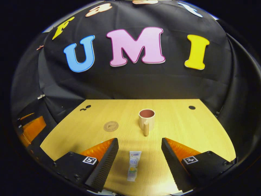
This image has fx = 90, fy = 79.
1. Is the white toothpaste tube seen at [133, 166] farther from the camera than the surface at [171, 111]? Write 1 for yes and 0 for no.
0
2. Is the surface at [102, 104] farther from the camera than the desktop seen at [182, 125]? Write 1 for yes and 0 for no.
1
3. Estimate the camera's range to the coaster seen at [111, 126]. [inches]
Roughly 18.7 inches.
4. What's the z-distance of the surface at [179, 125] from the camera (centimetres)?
It's roughly 37.8 centimetres from the lens.
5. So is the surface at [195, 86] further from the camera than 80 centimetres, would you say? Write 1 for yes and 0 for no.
0
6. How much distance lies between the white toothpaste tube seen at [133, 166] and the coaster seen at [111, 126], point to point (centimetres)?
Roughly 29.4 centimetres in a straight line.
